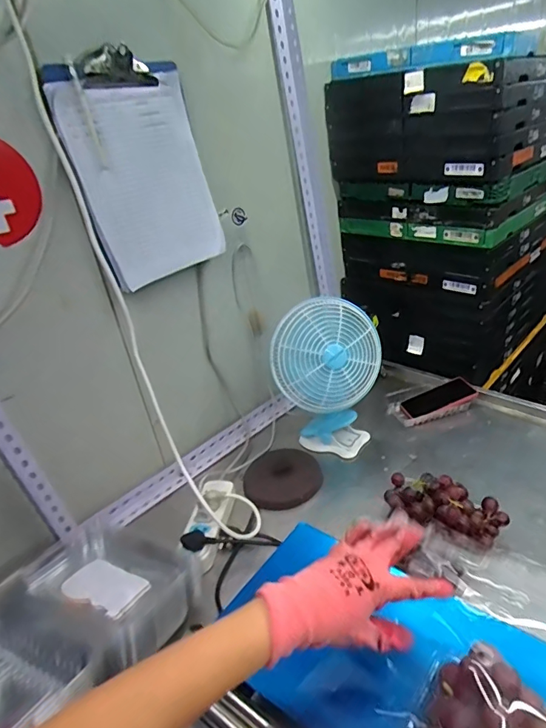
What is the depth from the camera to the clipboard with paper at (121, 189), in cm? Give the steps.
Edges: (79, 62), (149, 284)
True size parallel to the image plane ≈ 34.4 cm
Size in pixels = √((149 − 79)² + (284 − 62)²) = 233 px
Focal length ≈ 460 px
Distance from the camera = focal length × true size ÷ size in pixels = 460 × 34.4 ÷ 233 = 67.9 cm
